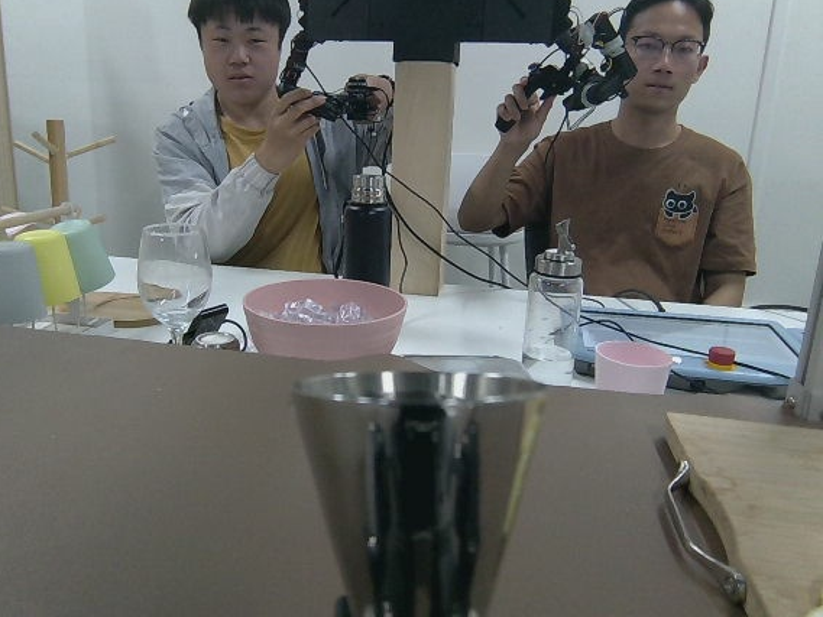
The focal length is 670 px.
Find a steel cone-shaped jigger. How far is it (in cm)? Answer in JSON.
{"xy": [420, 457], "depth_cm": 12.1}
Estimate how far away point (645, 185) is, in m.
1.43
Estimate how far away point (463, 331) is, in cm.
100.4
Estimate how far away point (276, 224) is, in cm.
146.0
